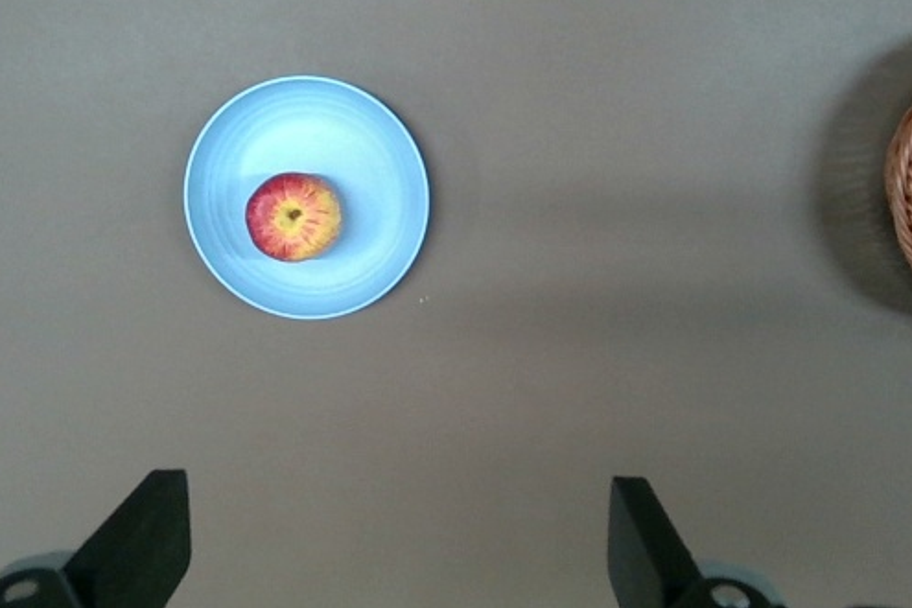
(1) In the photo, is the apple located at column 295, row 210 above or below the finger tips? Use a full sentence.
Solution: The apple located at column 295, row 210 appears above the finger tips in the photo.
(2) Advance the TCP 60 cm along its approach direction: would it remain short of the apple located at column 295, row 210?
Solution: nope
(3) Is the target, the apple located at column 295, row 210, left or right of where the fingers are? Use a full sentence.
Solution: Measured against the claw, the apple located at column 295, row 210 lies left.
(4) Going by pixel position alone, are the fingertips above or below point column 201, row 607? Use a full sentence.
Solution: The fingertips appear above point column 201, row 607 in the image.
